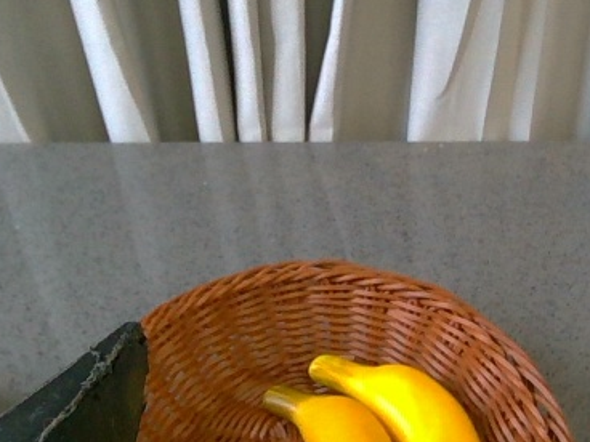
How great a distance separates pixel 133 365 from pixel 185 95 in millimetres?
595

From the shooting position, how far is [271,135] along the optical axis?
2.141ft

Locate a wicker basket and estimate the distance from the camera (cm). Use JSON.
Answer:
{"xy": [217, 340], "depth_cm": 37.3}

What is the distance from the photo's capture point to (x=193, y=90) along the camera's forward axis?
63.5 cm

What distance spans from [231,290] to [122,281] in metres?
0.152

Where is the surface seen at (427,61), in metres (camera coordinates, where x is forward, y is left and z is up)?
(0.563, -0.119, 0.144)

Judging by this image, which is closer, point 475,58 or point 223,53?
point 475,58

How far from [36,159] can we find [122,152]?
0.083 m

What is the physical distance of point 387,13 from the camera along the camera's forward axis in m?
0.566

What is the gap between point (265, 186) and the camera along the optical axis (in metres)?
0.586

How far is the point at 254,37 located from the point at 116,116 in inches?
6.75

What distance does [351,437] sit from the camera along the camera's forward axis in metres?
0.293

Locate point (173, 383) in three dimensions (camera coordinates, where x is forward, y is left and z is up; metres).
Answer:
(0.361, 0.065, -0.089)

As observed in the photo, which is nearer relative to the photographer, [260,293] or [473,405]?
[473,405]

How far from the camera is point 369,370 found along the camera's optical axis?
0.334 metres

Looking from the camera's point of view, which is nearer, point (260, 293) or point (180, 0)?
point (260, 293)

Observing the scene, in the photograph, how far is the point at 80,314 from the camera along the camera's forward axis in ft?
1.522

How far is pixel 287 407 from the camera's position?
1.102 feet
